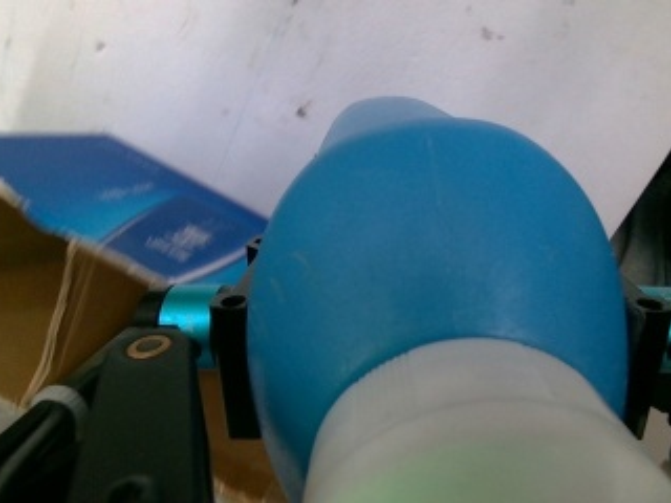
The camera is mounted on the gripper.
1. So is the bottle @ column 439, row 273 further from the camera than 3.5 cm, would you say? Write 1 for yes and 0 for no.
1
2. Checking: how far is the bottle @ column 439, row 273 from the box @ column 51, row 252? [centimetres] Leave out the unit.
38.8
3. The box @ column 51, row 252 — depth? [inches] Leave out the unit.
14.7
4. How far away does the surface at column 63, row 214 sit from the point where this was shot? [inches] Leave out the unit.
9.0
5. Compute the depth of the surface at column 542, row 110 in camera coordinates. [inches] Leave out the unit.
12.7
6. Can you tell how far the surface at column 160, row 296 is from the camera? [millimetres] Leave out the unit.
94
